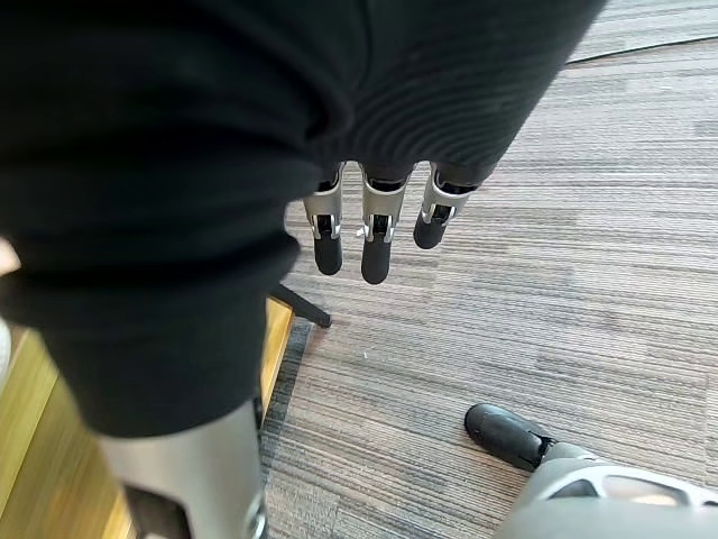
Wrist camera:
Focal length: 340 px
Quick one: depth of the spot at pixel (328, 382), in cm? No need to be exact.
From the lens, the spot at pixel (328, 382) is about 63cm away.

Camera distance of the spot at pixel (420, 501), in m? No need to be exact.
The z-distance from the camera to the spot at pixel (420, 501) is 0.51m.

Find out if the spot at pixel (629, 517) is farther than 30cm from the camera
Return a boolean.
False

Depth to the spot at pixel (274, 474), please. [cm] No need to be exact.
Seen from the camera, the spot at pixel (274, 474) lies at a depth of 61cm.

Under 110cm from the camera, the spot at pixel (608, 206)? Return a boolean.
True

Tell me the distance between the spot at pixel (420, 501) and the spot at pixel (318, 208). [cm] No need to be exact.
Straight-line distance, the spot at pixel (420, 501) to the spot at pixel (318, 208): 54cm.

